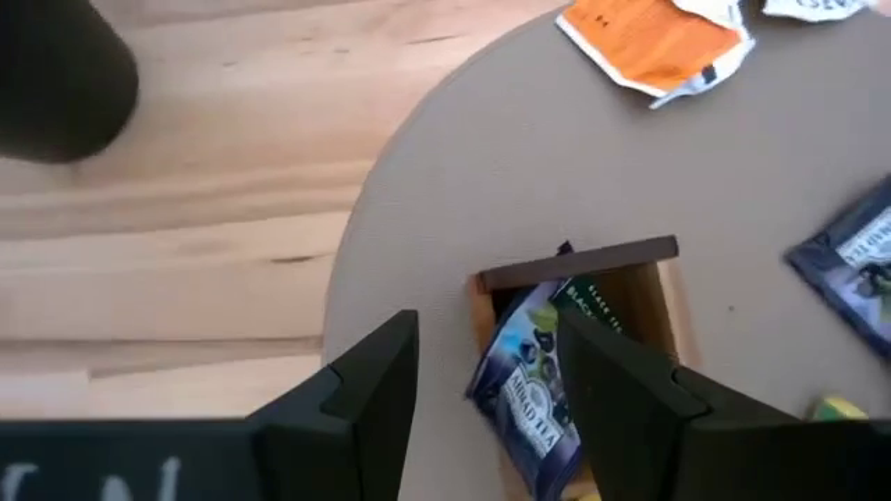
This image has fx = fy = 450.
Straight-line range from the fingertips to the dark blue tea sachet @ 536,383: 2 inches.
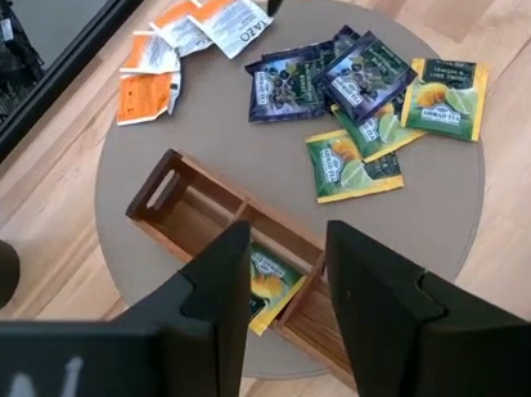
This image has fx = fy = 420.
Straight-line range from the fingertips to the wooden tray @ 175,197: 12 inches.
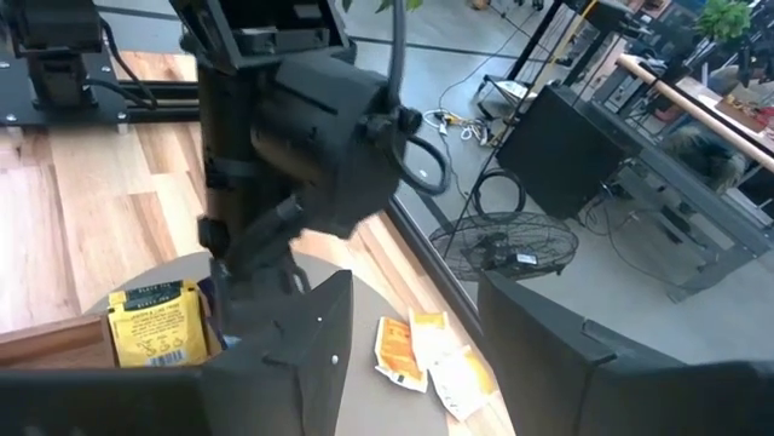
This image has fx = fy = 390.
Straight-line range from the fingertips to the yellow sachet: 12 inches.
